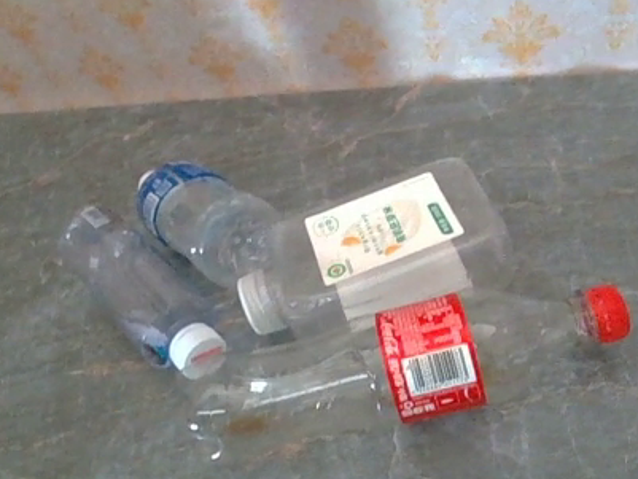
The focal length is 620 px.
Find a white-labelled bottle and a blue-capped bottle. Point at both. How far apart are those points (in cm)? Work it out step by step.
White-labelled bottle: pixel (158, 311), depth ≈ 38.8 cm
Blue-capped bottle: pixel (215, 223), depth ≈ 39.2 cm
Difference in the image plane ≈ 6.5 cm
Depth difference = 39.2 - 38.8 = 0.4 cm
Straight-line distance = sqrt(difference in the image plane^2 + depth difference^2) = sqrt(6.5^2 + 0.4^2) = 6.5 cm
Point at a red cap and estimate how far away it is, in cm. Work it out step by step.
Location: (608, 303)
Edges: (601, 287), (618, 340)
Size in the image = sqrt((618 - 601)^2 + (340 - 287)^2) = 56 px
Real size ≈ 2.8 cm
Depth = focal length * real size / size in the image = 620 * 2.8 / 56 = 31.0 cm
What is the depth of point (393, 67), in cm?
55.2
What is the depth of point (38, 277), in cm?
51.8
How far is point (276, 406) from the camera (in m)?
0.349
